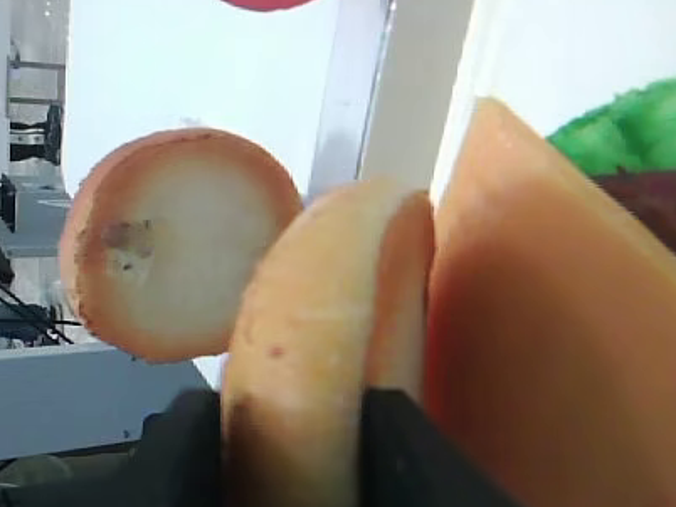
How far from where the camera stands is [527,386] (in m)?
0.162

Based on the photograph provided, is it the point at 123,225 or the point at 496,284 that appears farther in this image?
the point at 123,225

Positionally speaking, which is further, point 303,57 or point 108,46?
point 108,46

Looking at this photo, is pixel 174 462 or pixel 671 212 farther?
pixel 671 212

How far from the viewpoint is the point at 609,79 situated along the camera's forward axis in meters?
0.214

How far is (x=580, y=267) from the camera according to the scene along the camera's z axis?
0.498ft

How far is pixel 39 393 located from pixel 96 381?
0.070 meters

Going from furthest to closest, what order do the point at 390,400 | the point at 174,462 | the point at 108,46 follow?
the point at 108,46, the point at 390,400, the point at 174,462

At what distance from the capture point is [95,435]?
102.0 cm

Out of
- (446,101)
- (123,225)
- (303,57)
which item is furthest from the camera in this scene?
(303,57)

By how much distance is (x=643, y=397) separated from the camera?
0.468 ft

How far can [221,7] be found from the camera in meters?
0.416

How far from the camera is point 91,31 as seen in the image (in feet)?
2.021

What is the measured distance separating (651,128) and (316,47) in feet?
0.625

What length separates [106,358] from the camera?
1.002 metres

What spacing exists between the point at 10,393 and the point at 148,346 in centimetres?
71.4

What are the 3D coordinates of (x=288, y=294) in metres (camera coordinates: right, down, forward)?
(-0.007, 0.006, 0.117)

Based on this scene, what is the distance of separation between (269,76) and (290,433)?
28.7 centimetres

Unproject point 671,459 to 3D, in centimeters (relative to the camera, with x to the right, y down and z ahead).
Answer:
(5.5, 3.4, 13.9)

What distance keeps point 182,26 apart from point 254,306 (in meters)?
0.377

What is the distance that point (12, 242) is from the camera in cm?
125.2

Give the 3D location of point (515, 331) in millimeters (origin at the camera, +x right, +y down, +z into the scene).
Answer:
(35, 15, 164)
